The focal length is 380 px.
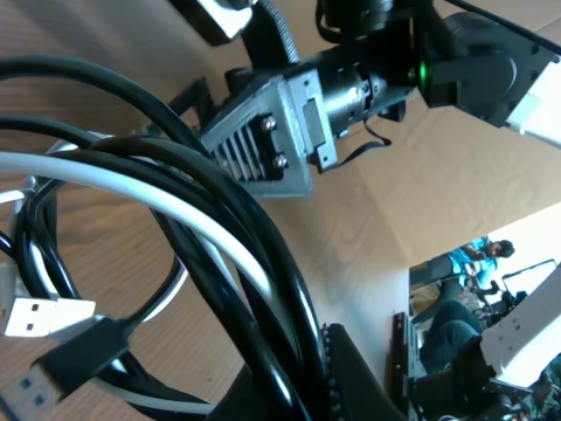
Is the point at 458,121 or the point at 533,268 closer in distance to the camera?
the point at 458,121

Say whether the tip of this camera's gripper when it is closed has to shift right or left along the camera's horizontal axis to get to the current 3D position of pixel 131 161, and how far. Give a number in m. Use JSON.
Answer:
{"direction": "left", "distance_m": 0.035}

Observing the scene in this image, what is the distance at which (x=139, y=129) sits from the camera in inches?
13.13

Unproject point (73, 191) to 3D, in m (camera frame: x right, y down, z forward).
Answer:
(-0.132, -0.012, 0.251)

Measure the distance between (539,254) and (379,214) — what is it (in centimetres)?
261.3

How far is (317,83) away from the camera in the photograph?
20.3cm

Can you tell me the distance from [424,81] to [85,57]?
10.38 inches

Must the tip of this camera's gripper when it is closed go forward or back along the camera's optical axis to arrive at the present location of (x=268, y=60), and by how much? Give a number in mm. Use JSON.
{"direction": "forward", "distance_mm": 125}

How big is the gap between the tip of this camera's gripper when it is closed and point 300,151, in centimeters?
12.4

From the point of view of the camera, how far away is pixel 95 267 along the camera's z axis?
9.45 inches

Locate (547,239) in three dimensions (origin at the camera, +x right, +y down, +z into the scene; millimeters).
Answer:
(2136, 229, 2873)

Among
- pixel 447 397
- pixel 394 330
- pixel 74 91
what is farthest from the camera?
pixel 394 330

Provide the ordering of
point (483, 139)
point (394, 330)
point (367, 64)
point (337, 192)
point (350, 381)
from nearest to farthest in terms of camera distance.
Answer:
1. point (350, 381)
2. point (367, 64)
3. point (394, 330)
4. point (337, 192)
5. point (483, 139)

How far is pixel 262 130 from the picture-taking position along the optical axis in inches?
7.60

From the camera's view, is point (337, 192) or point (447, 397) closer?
point (447, 397)

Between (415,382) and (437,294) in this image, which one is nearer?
(415,382)

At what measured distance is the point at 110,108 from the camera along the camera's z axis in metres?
0.313

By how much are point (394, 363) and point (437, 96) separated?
1.600 ft

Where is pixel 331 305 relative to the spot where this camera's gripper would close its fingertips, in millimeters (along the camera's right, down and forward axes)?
(63, 93, 409)

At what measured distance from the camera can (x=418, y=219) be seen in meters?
1.019

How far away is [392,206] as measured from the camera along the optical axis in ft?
3.353

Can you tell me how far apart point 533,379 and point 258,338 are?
502mm

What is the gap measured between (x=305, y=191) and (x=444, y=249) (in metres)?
0.953

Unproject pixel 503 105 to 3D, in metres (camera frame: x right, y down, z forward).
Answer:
(0.153, -0.072, 0.250)

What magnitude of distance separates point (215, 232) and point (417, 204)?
1007mm

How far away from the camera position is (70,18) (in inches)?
12.63

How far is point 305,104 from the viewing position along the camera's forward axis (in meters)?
0.203
